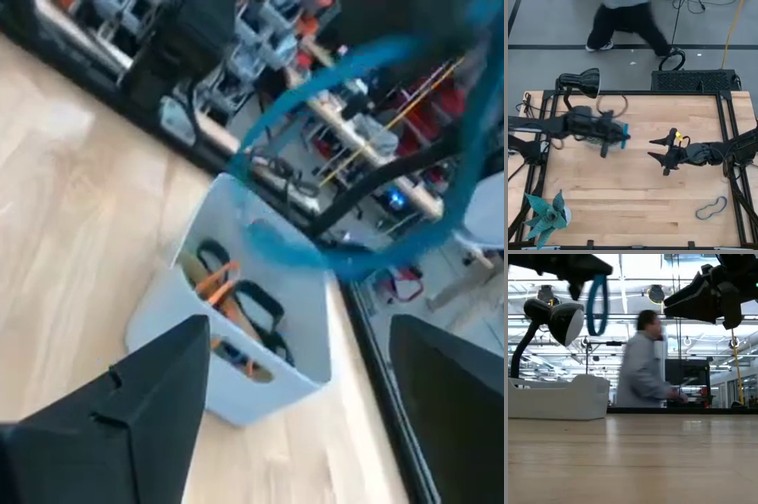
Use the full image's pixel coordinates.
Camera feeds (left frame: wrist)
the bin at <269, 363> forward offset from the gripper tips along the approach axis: 15.8 cm
